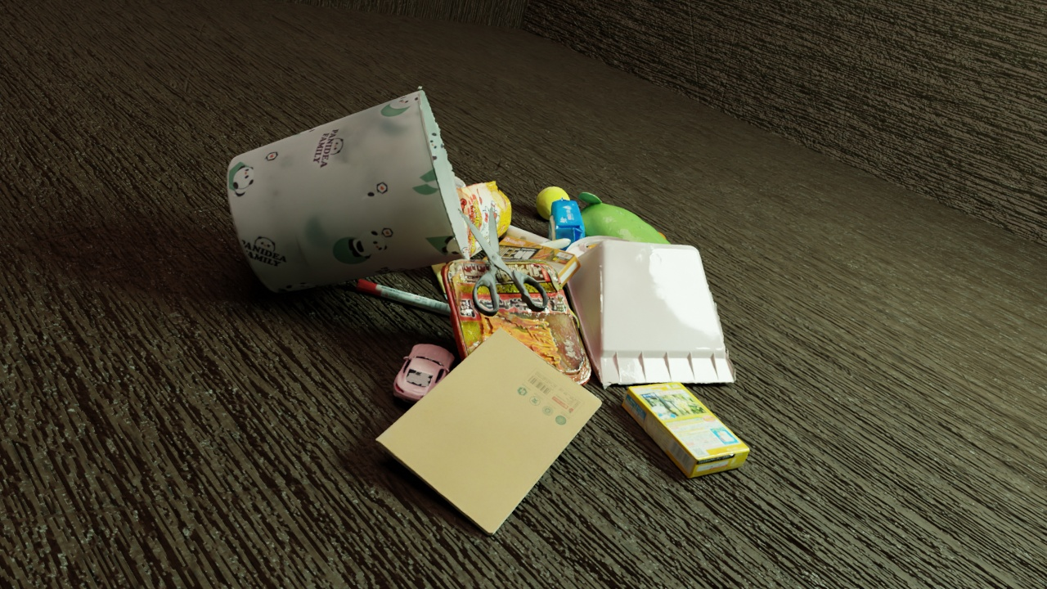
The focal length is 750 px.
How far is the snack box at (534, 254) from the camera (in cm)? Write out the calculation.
Opposite edges: (500, 241), (574, 273)
Actual size ≈ 11.8 cm
Apparent size = √((574 - 500)² + (273 - 241)²) = 81 px
Depth = focal length × actual size / apparent size = 750 × 11.8 / 81 = 109.3 cm
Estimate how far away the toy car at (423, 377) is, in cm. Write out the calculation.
Opposite edges: (440, 346), (400, 399)
Actual size ≈ 7.8 cm
Apparent size = √((440 - 400)² + (399 - 346)²) = 66 px
Depth = focal length × actual size / apparent size = 750 × 7.8 / 66 = 88.6 cm
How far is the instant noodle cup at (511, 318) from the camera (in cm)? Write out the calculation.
Opposite edges: (437, 266), (588, 381)
Actual size ≈ 23.3 cm
Apparent size = √((588 - 437)² + (381 - 266)²) = 190 px
Depth = focal length × actual size / apparent size = 750 × 23.3 / 190 = 92.0 cm
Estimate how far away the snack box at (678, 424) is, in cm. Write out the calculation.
Opposite edges: (636, 385), (726, 471)
Actual size ≈ 15.1 cm
Apparent size = √((726 - 636)² + (471 - 385)²) = 124 px
Depth = focal length × actual size / apparent size = 750 × 15.1 / 124 = 91.3 cm
